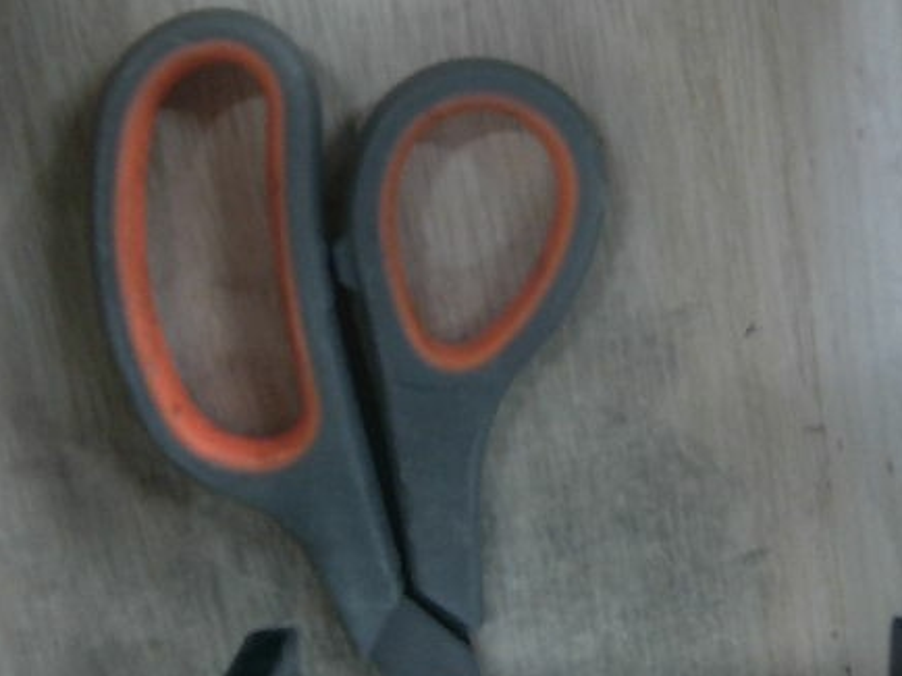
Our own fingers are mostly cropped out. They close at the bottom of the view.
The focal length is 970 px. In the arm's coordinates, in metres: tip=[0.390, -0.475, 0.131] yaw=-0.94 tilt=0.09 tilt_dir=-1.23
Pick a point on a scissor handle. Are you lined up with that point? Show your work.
Scissor handle: pixel (308, 473)
Where the gripper would land: (578, 612)
Offset right in the picture ≈ -0.044 m
Offset up in the picture ≈ 0.031 m
Picture right, in the arm's axes = (cos(yaw), sin(yaw)) = (cos(-0.94), sin(-0.94)) = (0.590, -0.808)
Picture up, in the arm's axes = (-sin(yaw), cos(yaw)) = (0.808, 0.590)
Move = offset right × picture right + offset up × picture up = -0.044 × (0.590, -0.808) + 0.031 × (0.808, 0.590) = (-0.001, 0.054) m
New position = tip + move = (0.390, -0.475) + (-0.001, 0.054) = (0.389, -0.421) m
Distance to move = √((-0.001)² + 0.054²) = 0.054 m
Lined up (within 0.02 m)? 0.054 ≥ 0.02, so no
